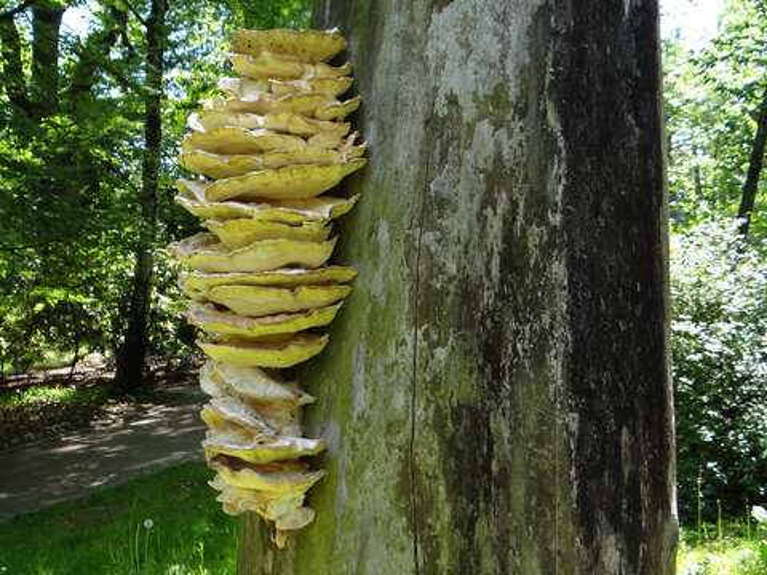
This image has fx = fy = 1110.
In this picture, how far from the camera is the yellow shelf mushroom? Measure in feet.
roughly 5.1 ft
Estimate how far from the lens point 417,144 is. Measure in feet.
roughly 5.2 ft
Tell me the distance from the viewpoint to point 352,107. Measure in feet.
roughly 5.4 ft
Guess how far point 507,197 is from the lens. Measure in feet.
roughly 5.0 ft
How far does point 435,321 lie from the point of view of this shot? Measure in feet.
roughly 5.0 ft
